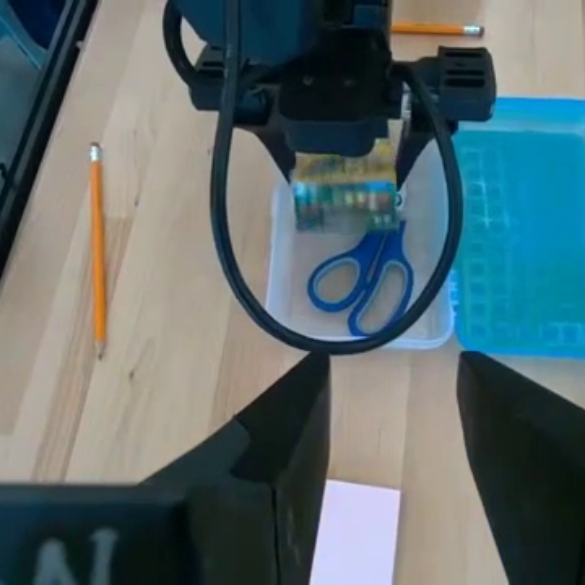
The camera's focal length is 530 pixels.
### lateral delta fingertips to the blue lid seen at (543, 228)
Probably 6.2 in to the right.

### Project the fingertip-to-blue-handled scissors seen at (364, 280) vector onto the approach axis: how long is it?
About 11.5 in along the axis.

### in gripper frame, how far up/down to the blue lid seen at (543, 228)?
The gripper should go 1.8 in down.

